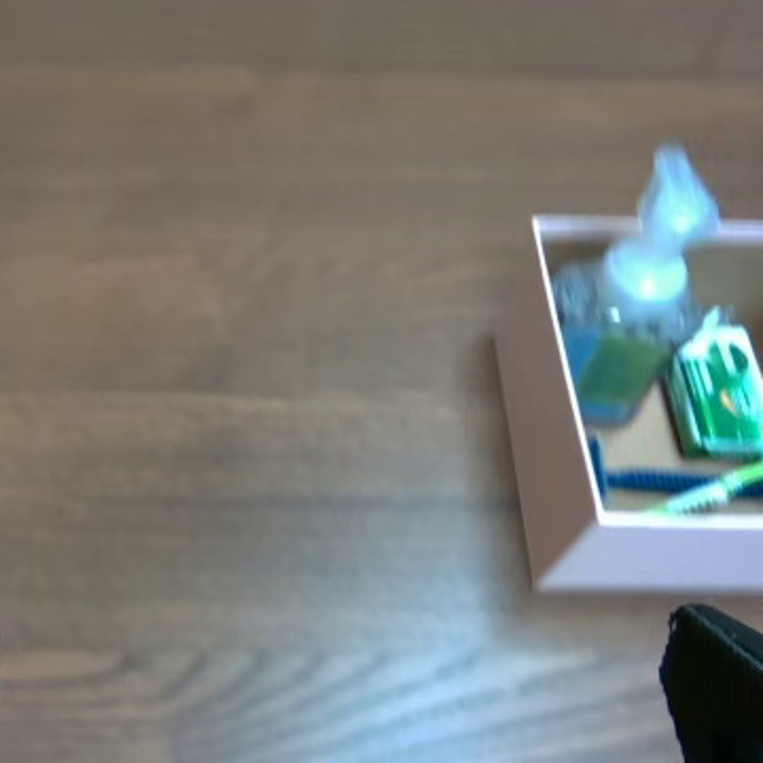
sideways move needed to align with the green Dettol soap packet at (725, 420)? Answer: 9.4 inches to the right
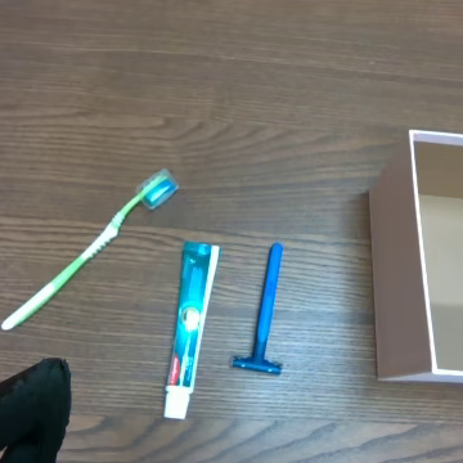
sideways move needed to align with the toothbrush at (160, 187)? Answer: 4.3 inches to the left
